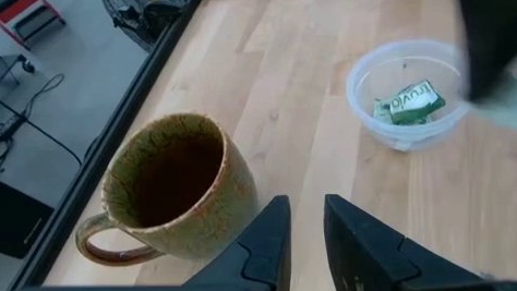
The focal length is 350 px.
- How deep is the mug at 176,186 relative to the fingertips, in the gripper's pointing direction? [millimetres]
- 181 millimeters
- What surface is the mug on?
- a light wooden tabletop
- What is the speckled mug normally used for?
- drinking hot beverages
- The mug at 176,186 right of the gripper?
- Nope
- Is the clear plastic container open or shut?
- The clear plastic container is open.
